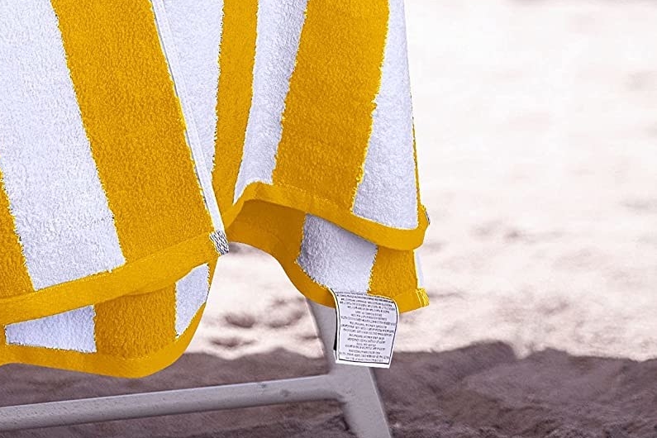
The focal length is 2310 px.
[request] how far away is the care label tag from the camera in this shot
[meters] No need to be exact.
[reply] 1.8 m
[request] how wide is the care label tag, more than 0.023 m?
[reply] yep
